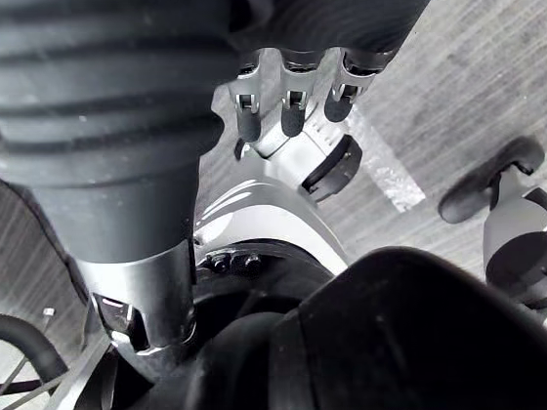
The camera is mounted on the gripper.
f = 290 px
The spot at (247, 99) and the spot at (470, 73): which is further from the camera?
Between the spot at (247, 99) and the spot at (470, 73), the object deeper in the scene is the spot at (470, 73).
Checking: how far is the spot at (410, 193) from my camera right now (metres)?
From where the picture was taken, the spot at (410, 193) is about 0.621 m away.
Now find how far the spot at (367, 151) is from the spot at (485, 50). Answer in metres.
Between the spot at (485, 50) and the spot at (367, 151), the distance is 0.231 m.
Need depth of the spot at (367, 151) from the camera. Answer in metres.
The distance between the lens and the spot at (367, 151) is 0.604 m.
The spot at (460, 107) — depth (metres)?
Measured from the camera, the spot at (460, 107) is 0.546 m away.
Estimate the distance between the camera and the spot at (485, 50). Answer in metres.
From the lens, the spot at (485, 50) is about 0.509 m away.
